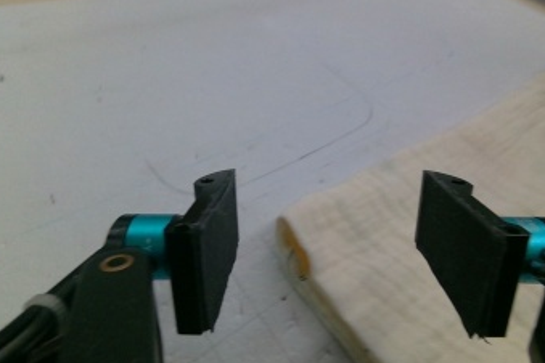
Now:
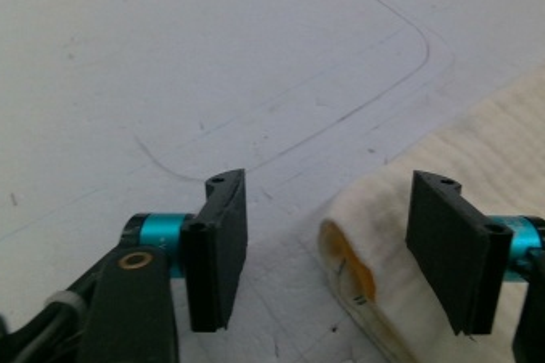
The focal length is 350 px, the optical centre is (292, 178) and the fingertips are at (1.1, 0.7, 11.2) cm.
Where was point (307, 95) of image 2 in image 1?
[277, 139]
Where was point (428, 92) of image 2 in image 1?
[367, 143]
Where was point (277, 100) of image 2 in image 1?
[254, 141]
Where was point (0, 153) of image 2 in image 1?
[42, 166]
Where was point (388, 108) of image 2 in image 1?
[336, 151]
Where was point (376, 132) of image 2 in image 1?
[327, 168]
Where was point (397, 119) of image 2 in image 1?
[342, 160]
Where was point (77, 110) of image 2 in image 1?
[103, 138]
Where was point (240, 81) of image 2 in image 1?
[227, 125]
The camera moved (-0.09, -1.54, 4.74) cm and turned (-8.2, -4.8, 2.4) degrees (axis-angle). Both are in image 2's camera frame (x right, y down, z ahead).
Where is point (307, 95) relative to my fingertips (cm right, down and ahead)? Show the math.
In image 1: (277, 139)
Lens distortion: small
With the camera's turn undone = (277, 139) rotated by (8.2, 4.8, -2.4) degrees = (304, 87)
Shift in y = 87 - 95 = -8 px, too small to triangulate
Depth ≈ 14.6 cm
Right of the camera = (x - centre x) · depth / focal length = (307 - 292) · 14.6 / 350 = 0.6 cm
Down from the camera = (y - centre y) · depth / focal length = (95 - 178) · 14.6 / 350 = -3.5 cm
From the fingertips = (right, down, depth) - fingertips = (0.6, -3.5, 14.6) - (1.1, 0.7, 11.2) = (-0.5, -4.2, 3.4) cm
If I closed now, would that point be between the fingertips? no
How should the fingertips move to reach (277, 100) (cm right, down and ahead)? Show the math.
In image 1: (254, 141)
Lens distortion: small
With the camera's turn undone = (254, 141) rotated by (8.2, 4.8, -2.4) degrees = (280, 91)
Shift in y = 91 - 100 = -9 px, too small to triangulate
Depth ≈ 14.3 cm
Right of the camera = (x - centre x) · depth / focal length = (277 - 292) · 14.3 / 350 = -0.6 cm
Down from the camera = (y - centre y) · depth / focal length = (100 - 178) · 14.3 / 350 = -3.2 cm
From the fingertips = (right, down, depth) - fingertips = (-0.6, -3.2, 14.3) - (1.1, 0.7, 11.2) = (-1.7, -3.9, 3.1) cm
If I closed now, would that point be between the fingertips? no
